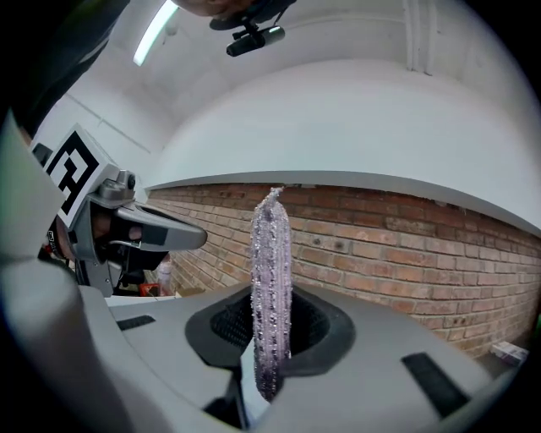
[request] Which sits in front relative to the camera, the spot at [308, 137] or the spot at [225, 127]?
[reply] the spot at [308, 137]
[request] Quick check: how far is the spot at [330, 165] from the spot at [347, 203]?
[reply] 177 mm
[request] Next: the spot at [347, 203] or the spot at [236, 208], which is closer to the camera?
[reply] the spot at [347, 203]
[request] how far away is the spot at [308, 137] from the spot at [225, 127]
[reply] 746 mm
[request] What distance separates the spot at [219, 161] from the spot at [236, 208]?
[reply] 315 mm
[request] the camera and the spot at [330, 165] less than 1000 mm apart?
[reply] yes
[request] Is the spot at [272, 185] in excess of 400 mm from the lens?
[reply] yes
